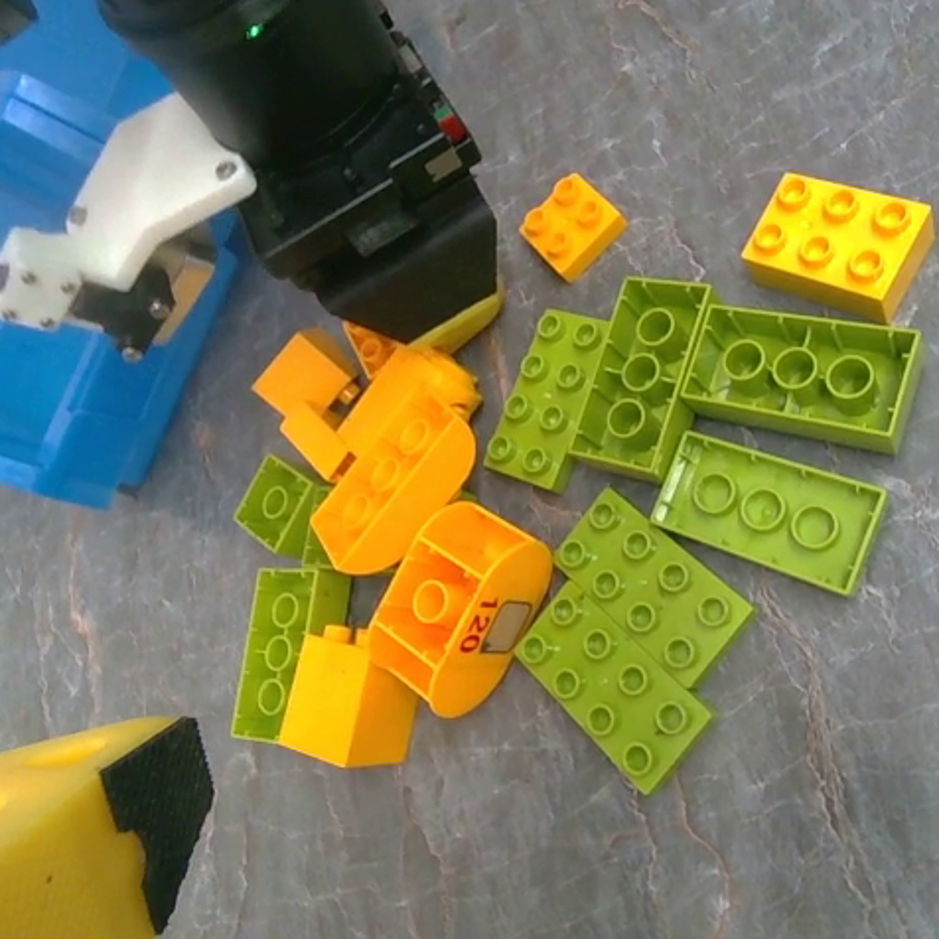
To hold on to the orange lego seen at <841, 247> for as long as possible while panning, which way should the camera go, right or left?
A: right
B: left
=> A
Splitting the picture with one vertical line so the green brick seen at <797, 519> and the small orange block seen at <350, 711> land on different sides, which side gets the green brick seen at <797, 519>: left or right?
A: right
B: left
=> A
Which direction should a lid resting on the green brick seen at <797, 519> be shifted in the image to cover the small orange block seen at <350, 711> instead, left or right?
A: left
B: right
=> A
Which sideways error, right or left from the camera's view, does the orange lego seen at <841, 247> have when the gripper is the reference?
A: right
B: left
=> A
